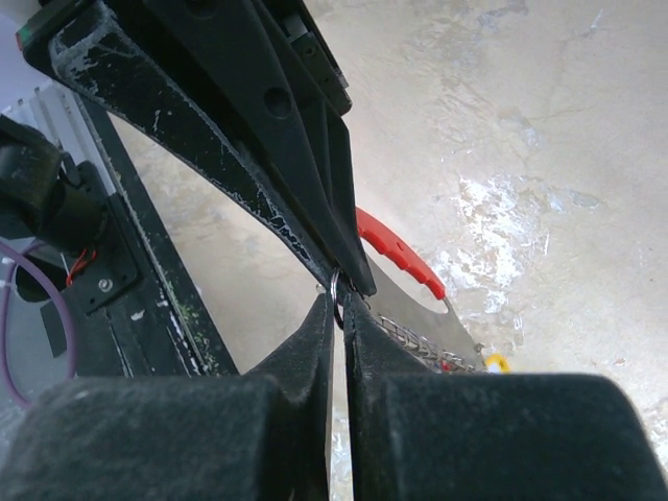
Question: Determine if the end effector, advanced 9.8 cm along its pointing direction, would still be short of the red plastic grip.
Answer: No

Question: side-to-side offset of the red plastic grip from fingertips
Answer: Right 1.9 cm

